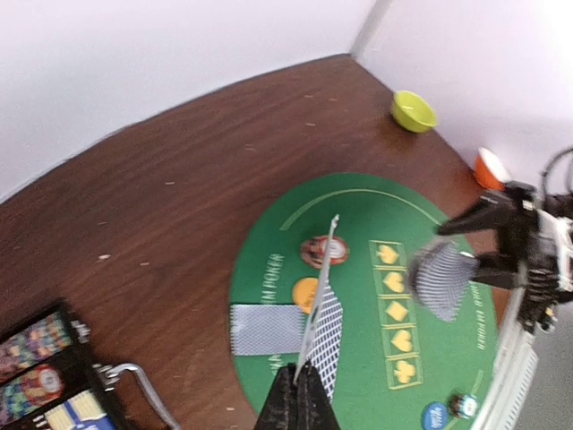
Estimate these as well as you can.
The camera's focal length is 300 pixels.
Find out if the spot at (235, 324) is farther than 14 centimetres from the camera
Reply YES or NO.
YES

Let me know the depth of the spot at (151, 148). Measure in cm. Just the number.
41.5

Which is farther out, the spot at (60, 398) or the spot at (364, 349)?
spot at (364, 349)

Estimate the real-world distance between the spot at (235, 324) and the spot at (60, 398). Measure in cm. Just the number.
22.4

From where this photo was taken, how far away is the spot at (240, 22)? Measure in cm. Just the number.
42.5

